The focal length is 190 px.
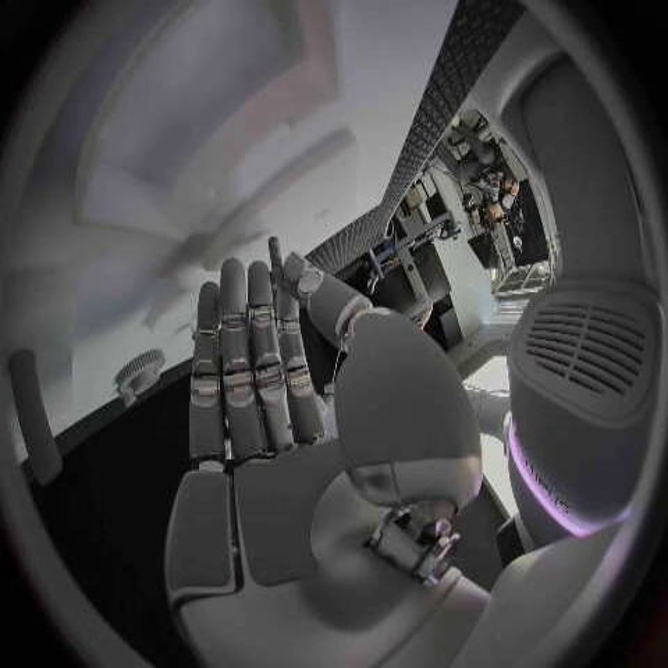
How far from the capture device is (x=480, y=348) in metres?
2.87

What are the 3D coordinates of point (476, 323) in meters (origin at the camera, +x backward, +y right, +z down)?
(-3.191, 3.068, -0.163)

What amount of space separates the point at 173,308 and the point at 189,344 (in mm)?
139

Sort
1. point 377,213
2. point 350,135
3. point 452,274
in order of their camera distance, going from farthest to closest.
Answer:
1. point 452,274
2. point 377,213
3. point 350,135

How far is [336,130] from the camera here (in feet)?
0.24

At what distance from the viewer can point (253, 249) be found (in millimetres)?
138

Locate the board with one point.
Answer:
(125, 292)

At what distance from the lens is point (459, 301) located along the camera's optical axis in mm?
3132

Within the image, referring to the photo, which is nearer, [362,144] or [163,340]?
[362,144]

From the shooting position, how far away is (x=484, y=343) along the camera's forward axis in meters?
2.87

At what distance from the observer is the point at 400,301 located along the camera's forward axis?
4.163 ft

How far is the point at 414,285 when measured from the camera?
47.13 inches

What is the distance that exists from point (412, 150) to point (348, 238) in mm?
188

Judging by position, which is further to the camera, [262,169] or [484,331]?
[484,331]

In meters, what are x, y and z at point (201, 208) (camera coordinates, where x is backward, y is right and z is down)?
(-0.066, -0.058, -0.045)

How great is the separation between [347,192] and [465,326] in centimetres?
416.3

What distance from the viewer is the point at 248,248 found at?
0.422ft

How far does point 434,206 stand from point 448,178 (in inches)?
73.58
